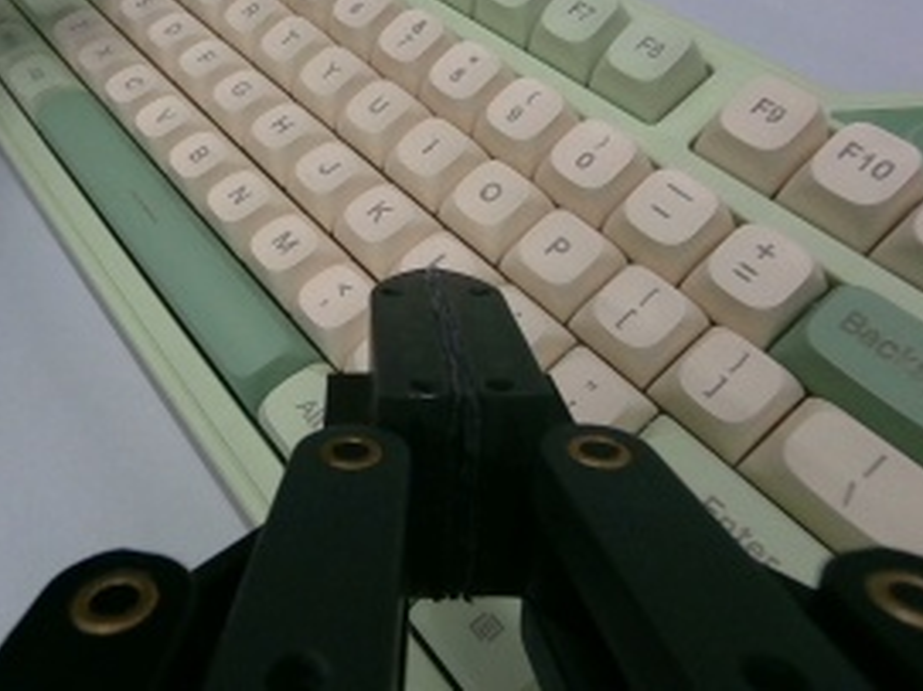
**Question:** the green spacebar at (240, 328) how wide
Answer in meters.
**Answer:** roughly 0.018 m

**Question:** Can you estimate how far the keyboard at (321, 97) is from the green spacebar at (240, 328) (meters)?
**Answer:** roughly 0.063 m

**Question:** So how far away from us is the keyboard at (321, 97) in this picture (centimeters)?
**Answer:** roughly 18.0 cm

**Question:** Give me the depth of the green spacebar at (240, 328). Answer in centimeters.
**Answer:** roughly 15.2 cm

